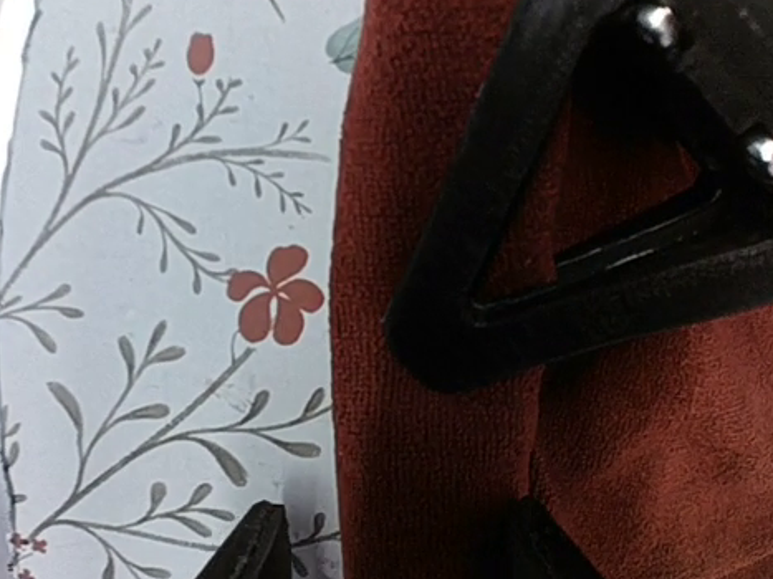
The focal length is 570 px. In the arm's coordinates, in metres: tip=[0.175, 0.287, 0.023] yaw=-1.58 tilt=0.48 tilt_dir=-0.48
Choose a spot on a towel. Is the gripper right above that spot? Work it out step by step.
Towel: at (699, 459)
Spot straight below the gripper: (394, 524)
Offset right in the picture: about 0.078 m
Offset up in the picture: about -0.003 m
Picture right, in the arm's axes = (cos(yaw), sin(yaw)) = (cos(-1.58), sin(-1.58)) = (-0.009, -1.000)
Picture up, in the arm's axes = (-sin(yaw), cos(yaw)) = (1.000, -0.009)
Move = offset right * picture right + offset up * picture up = 0.078 * (-0.009, -1.000) + (-0.003) * (1.000, -0.009) = (-0.004, -0.078) m
Goal = tip + move = (0.175, 0.287) + (-0.004, -0.078) = (0.171, 0.209) m
Length of the move = sqrt((-0.004)^2 + (-0.078)^2) = 0.078 m
Lined up (within 0.02 m)? 0.078 >= 0.02, so no
